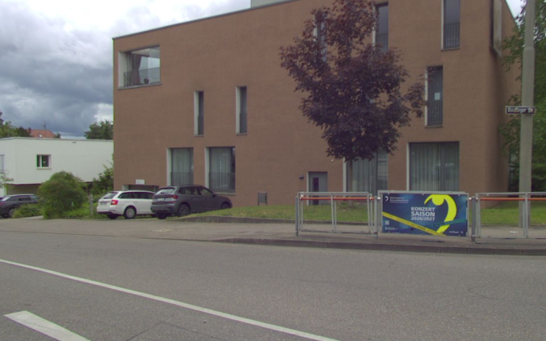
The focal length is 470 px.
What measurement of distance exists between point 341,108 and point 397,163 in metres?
5.85

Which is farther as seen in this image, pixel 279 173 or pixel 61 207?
pixel 61 207

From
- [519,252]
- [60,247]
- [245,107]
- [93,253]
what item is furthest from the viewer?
[245,107]

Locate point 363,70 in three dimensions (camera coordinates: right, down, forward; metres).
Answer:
(2.98, -3.17, 15.35)

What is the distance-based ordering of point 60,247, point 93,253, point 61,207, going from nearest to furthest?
1. point 93,253
2. point 60,247
3. point 61,207

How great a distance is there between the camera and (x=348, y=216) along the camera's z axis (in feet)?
49.0

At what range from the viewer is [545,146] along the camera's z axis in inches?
707

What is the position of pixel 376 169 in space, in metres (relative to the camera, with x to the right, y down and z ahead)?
(4.88, -0.04, 22.07)

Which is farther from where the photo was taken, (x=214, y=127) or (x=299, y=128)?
(x=214, y=127)

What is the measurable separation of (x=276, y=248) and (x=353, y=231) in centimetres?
252

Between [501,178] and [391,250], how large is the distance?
1559 cm

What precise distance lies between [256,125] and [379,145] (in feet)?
34.4

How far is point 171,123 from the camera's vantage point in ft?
94.2

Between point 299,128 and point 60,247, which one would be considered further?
point 299,128

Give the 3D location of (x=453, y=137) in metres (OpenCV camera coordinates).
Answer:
(7.61, -1.34, 19.72)

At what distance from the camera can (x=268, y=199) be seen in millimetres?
24838

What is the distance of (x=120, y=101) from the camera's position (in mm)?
31286

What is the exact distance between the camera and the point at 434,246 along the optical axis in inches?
382

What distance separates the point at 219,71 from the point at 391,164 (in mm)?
11210

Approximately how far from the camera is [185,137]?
28.0 metres

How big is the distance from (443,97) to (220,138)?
1232 centimetres

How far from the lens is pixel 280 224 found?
1542cm

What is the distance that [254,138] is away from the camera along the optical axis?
25.3 metres
